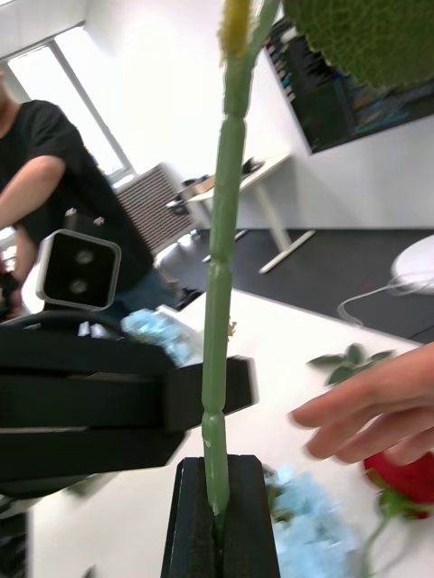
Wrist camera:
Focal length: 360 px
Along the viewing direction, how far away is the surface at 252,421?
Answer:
63.4 cm
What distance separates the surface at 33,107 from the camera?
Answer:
111.8 cm
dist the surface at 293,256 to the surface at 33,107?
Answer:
213.8 cm
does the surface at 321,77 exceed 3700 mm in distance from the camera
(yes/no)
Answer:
No
